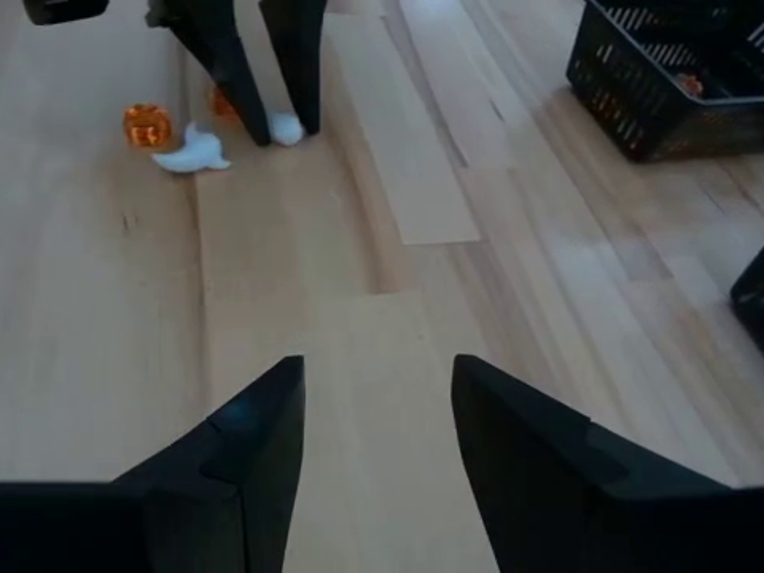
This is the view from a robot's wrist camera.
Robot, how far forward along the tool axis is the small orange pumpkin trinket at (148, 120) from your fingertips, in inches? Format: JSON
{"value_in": 6.8}

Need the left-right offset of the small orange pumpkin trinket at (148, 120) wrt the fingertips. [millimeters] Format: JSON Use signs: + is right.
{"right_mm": -100}

